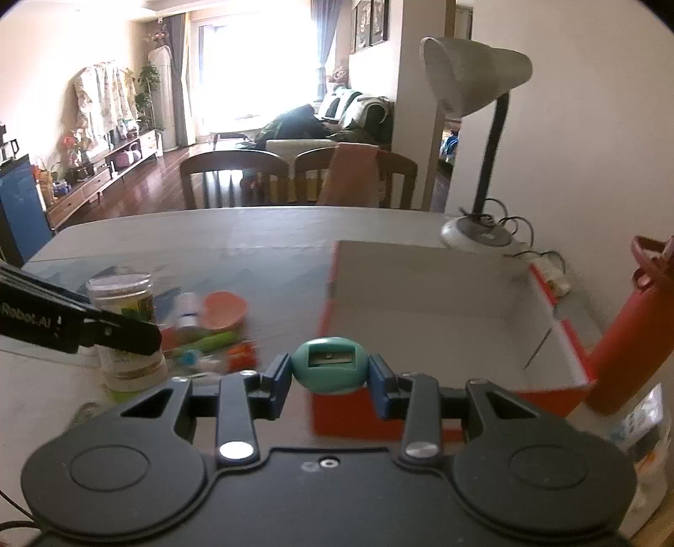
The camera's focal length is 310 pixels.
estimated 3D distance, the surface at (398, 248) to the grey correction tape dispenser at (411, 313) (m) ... Not in frame.
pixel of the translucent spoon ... Can't see any translucent spoon.
